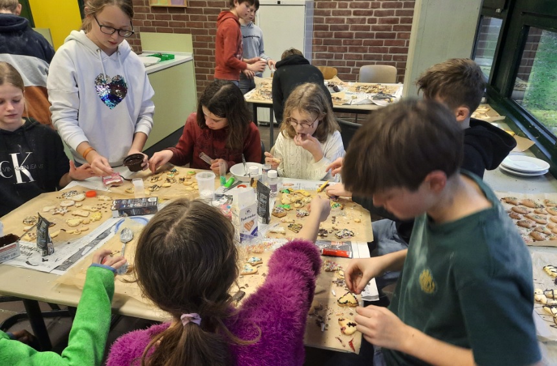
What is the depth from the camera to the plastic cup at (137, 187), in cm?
197.0
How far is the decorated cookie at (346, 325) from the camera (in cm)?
117.2
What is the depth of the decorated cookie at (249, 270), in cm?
141.7
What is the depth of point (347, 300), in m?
1.267
